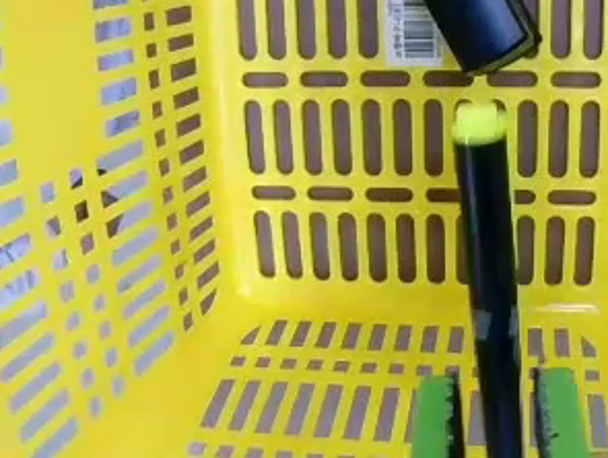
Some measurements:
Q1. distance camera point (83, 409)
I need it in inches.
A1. 10.4 inches

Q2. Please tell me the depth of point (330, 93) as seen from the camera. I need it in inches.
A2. 12.8 inches

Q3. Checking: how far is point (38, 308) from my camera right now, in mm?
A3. 242 millimeters

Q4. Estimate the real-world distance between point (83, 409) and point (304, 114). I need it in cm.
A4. 15.9 centimeters

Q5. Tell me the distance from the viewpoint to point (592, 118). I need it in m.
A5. 0.301 meters

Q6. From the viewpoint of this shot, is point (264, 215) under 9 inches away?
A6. No

